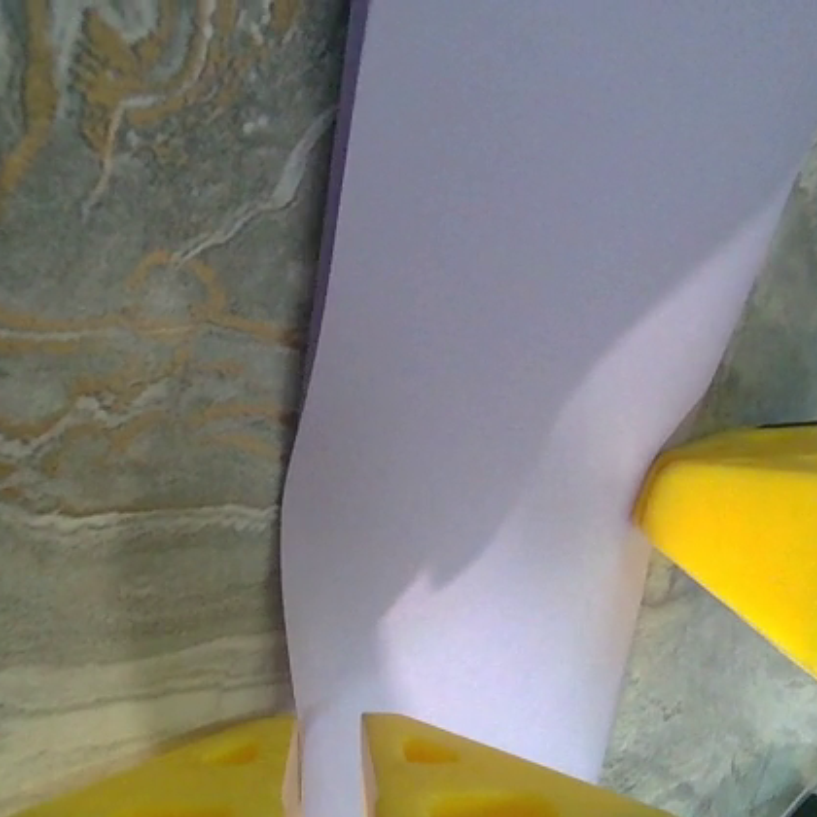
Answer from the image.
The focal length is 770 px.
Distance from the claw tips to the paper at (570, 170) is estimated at 80 mm.
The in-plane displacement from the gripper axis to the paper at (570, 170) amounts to 31 mm to the right and 64 mm up.
